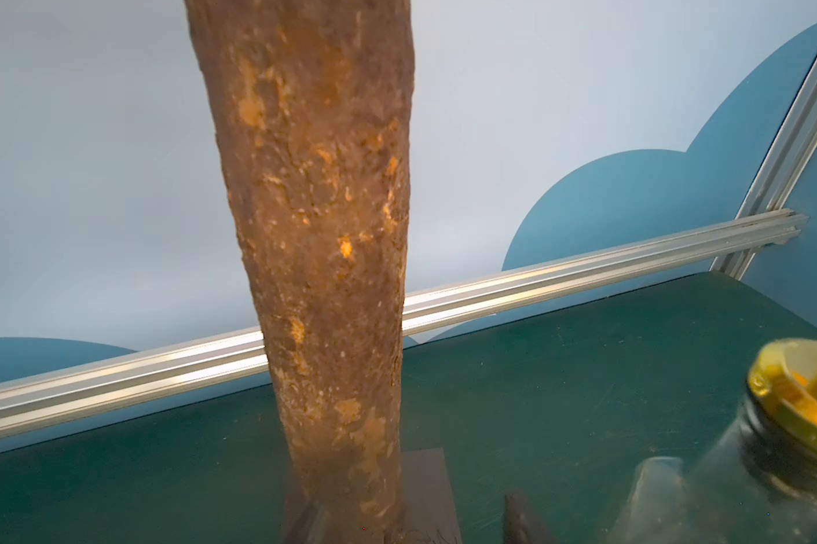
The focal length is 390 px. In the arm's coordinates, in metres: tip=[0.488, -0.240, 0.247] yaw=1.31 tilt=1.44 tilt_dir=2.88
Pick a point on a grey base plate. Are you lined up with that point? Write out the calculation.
Grey base plate: at (425, 501)
Going straight down, the gripper lands: below the image
Error right in the image ≈ 0.015 m
Error up in the image ≈ 0.120 m
Image right, in the arm's axes = (cos(yaw), sin(yaw)) = (cos(1.31), sin(1.31)) = (0.258, 0.966)
Image up, in the arm's axes = (-sin(yaw), cos(yaw)) = (-0.966, 0.258)
Move = error right × image right + error up × image up = 0.015 × (0.258, 0.966) + 0.120 × (-0.966, 0.258) = (-0.112, 0.045) m
Goal = tip + move = (0.488, -0.240) + (-0.112, 0.045) = (0.376, -0.195) m
Length of the move = √((-0.112)² + 0.045²) = 0.121 m
Lined up (within 0.02 m)? 0.121 ≥ 0.02, so no
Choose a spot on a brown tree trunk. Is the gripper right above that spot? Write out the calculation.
Brown tree trunk: at (316, 202)
Going straight down, the gripper lands: below the image
Error right in the image ≈ -0.027 m
Error up in the image ≈ 0.043 m
Image right, in the arm's axes = (cos(yaw), sin(yaw)) = (cos(1.31), sin(1.31)) = (0.258, 0.966)
Image up, in the arm's axes = (-sin(yaw), cos(yaw)) = (-0.966, 0.258)
Move = error right × image right + error up × image up = -0.027 × (0.258, 0.966) + 0.043 × (-0.966, 0.258) = (-0.049, -0.015) m
Goal = tip + move = (0.488, -0.240) + (-0.049, -0.015) = (0.439, -0.255) m
Length of the move = √((-0.049)² + (-0.015)²) = 0.051 m
Lined up (within 0.02 m)? 0.051 ≥ 0.02, so no
